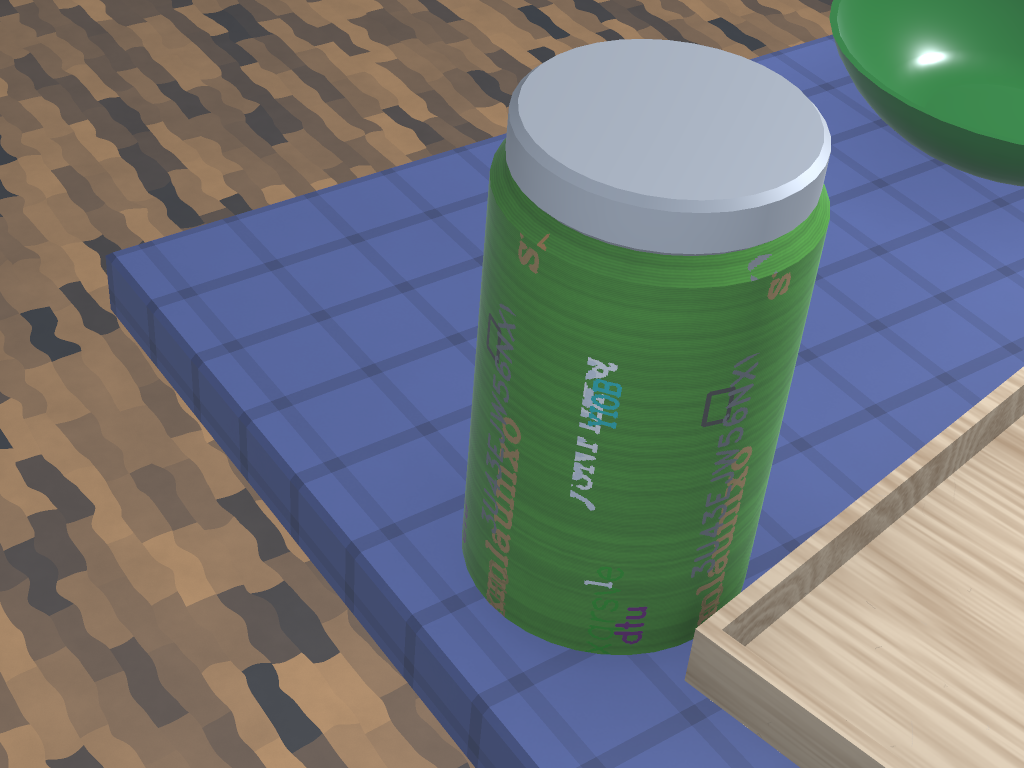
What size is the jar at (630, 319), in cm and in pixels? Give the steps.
Actual size ≈ 16.3 cm
Edge pixels: (554, 643), (695, 44)
Apparent size = √((695 − 554)² + (643 − 44)²) = 615 px
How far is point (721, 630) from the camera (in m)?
0.44
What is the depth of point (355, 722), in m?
1.33
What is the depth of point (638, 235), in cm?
37.1
